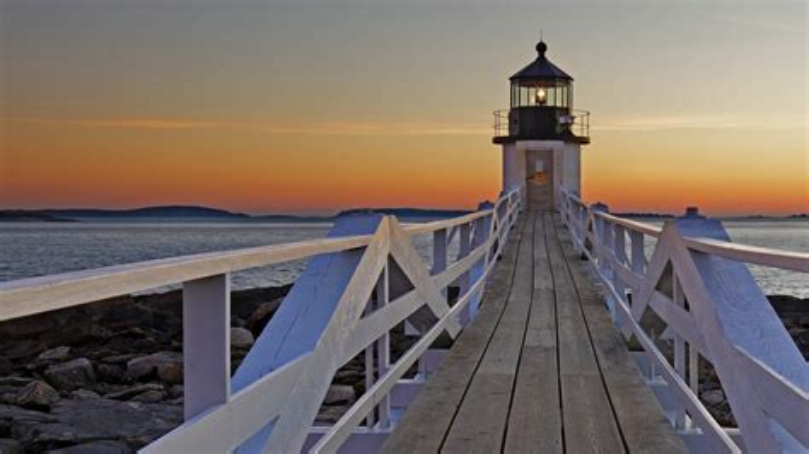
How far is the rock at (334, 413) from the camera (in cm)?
1049.6
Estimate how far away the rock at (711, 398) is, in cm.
1260.2
